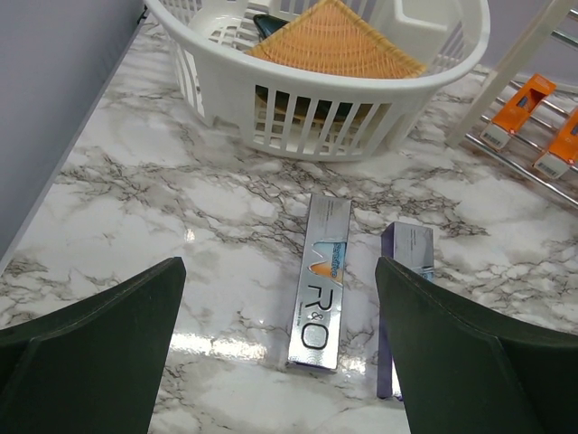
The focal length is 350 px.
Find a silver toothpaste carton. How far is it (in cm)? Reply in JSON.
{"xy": [313, 344], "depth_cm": 33.1}
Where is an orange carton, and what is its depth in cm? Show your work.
Position in the image: (518, 108)
Edge pixels: (508, 102), (526, 119)
Size in the image = √((526 - 508)² + (119 - 102)²) = 25 px
Actual size ≈ 3.5 cm
Depth = focal length · actual size / size in the image = 350 · 3.5 / 25 = 49.0 cm
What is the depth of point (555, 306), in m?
0.429
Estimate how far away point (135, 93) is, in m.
0.495
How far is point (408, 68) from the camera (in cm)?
42.8
